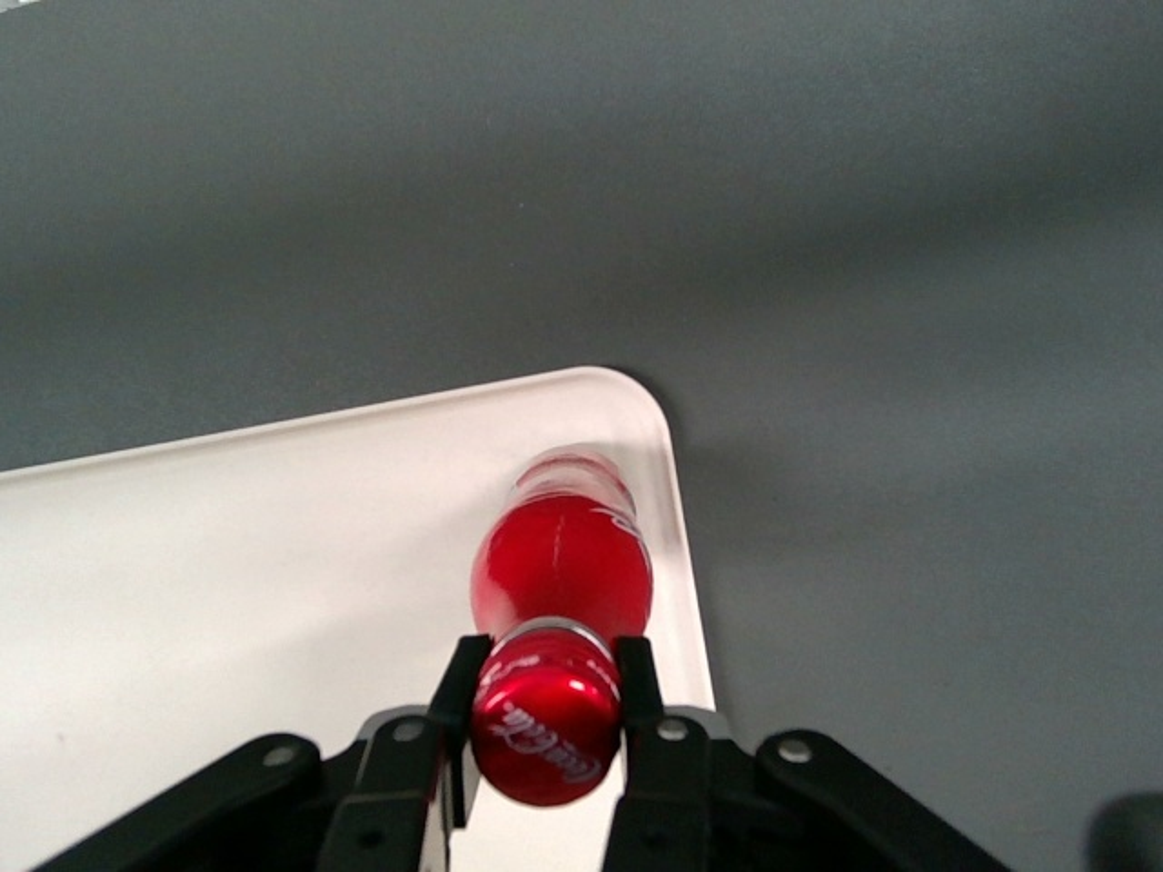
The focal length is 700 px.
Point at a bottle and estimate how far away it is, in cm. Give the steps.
Location: (564, 582)
Opposite edges: (477, 626), (644, 626)
Size in the image = 644 − 477 = 167 px
Real size ≈ 4.0 cm
Distance from the camera = focal length × real size ÷ size in the image = 700 × 4.0 ÷ 167 = 16.8 cm
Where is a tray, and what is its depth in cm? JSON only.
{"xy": [211, 591], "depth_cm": 31.2}
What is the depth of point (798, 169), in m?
0.290
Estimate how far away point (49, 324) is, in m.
0.301
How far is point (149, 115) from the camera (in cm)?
29.1
